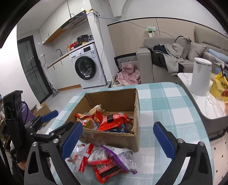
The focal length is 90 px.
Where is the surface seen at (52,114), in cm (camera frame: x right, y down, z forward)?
(-16.1, 3.9, 16.9)

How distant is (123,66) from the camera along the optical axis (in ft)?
7.098

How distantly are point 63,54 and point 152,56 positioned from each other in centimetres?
250.7

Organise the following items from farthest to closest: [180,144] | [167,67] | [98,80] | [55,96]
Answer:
[55,96], [98,80], [167,67], [180,144]

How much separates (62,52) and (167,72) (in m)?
2.860

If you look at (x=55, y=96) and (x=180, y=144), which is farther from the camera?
(x=55, y=96)

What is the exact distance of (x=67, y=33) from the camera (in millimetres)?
1657

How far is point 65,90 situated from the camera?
2.399m

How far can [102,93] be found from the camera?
328 mm

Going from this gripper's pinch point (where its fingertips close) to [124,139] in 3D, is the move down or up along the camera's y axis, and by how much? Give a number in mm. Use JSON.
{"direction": "down", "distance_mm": 51}

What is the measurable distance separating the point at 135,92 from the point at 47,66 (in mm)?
3019

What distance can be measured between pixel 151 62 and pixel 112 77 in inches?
38.74

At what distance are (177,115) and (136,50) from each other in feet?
6.517

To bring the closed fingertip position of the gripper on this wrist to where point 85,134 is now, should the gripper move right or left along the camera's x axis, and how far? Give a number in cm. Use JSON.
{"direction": "left", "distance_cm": 8.8}

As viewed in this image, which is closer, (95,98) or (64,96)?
(95,98)

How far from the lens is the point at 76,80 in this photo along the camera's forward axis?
2095 millimetres

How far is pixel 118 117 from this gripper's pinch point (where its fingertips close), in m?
0.078

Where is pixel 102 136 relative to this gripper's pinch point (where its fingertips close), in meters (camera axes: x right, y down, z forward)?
(-0.036, 0.050, 0.056)

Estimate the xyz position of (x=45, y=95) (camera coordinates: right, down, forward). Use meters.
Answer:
(-2.331, -0.105, 2.111)

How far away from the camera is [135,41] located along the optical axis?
171.1 cm

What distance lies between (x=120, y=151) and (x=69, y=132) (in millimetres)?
135

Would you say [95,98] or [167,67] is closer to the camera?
[95,98]

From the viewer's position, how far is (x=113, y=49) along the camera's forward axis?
6.368 feet

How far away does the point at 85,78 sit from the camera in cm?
193.4

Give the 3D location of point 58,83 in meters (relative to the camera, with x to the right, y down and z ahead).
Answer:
(-1.906, -0.473, 2.330)

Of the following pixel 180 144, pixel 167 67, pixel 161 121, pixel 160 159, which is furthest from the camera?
pixel 167 67

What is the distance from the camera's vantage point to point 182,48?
3.261 feet
